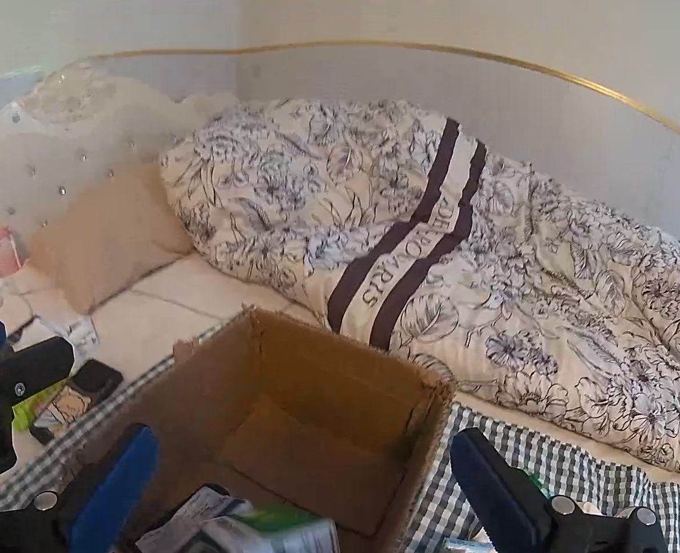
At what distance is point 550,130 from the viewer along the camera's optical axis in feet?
2.99

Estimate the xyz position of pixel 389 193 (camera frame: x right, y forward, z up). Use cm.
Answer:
(10.8, 74.2, 18.0)

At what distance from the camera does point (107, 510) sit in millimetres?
57

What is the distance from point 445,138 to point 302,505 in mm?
777

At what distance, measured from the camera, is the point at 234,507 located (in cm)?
24.1

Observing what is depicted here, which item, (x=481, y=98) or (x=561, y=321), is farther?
(x=481, y=98)

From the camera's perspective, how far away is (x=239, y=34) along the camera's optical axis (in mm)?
1314

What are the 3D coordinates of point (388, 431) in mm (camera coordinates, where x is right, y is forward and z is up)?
(53, 344, -161)

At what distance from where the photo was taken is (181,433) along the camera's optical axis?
0.29 metres

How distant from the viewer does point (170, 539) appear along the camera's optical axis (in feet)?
0.69

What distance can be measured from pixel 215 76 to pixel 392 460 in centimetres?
156.6

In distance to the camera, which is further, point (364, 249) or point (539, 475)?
point (364, 249)

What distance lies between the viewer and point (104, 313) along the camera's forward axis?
1.821ft

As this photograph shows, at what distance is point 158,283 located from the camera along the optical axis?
66.5cm

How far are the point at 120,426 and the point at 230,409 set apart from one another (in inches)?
6.15

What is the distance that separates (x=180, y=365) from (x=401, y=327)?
13.24 inches

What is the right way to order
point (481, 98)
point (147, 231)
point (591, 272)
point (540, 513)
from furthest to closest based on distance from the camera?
point (481, 98) → point (147, 231) → point (591, 272) → point (540, 513)

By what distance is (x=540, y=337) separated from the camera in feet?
1.59

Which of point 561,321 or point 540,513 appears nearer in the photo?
point 540,513

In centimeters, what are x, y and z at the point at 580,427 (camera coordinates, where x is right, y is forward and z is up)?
(35.5, 38.7, -19.8)

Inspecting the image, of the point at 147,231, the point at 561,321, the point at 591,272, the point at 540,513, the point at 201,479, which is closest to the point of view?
the point at 540,513

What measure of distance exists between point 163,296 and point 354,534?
1.797 feet

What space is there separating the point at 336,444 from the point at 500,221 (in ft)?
2.11
